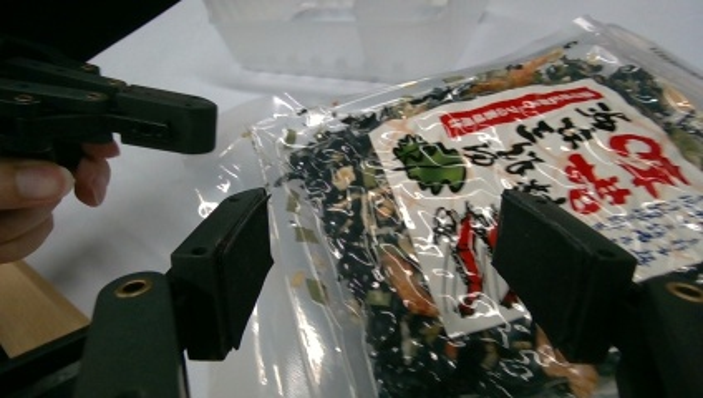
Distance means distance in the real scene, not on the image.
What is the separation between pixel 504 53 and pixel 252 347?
0.26 meters

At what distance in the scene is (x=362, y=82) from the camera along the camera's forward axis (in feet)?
0.92

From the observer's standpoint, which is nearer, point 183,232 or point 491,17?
point 183,232

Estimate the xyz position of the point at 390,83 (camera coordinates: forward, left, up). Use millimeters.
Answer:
(269, -30, 87)

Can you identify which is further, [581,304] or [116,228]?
[116,228]

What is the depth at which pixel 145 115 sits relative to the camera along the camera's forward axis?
154 millimetres

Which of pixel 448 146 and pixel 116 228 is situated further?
pixel 116 228

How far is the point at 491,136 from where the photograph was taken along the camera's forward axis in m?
0.16

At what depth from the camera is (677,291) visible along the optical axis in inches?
2.59

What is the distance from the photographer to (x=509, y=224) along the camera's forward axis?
0.10 m

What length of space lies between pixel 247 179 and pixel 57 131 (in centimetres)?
11.3

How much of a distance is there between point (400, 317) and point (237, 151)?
0.19 m

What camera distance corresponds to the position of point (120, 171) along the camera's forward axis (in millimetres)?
286

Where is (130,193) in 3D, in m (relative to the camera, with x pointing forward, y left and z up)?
(0.265, 0.163, 0.005)

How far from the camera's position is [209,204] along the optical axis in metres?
0.24

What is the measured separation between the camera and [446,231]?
0.14 m

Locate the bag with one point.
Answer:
(496, 191)

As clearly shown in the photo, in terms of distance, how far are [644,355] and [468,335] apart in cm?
5.9
